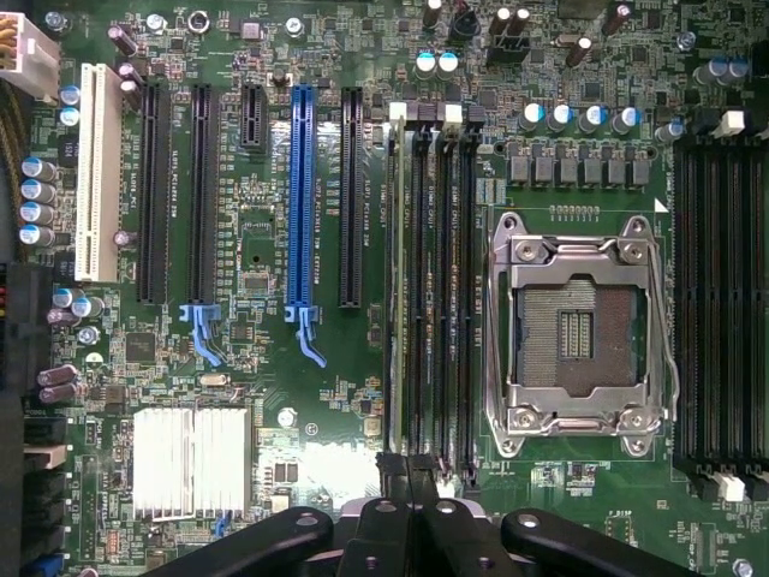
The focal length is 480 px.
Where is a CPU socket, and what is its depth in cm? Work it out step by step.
Position in the image: (574, 333)
Opposite edges: (580, 434), (582, 236)
Size in pixels = √((582 − 580)² + (434 − 236)²) = 198 px
Physical size ≈ 8.3 cm
Distance = focal length × physical size ÷ size in pixels = 480 × 8.3 ÷ 198 = 20.1 cm
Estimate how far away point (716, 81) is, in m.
0.207
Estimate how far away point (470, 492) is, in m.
0.196
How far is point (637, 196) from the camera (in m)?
0.205
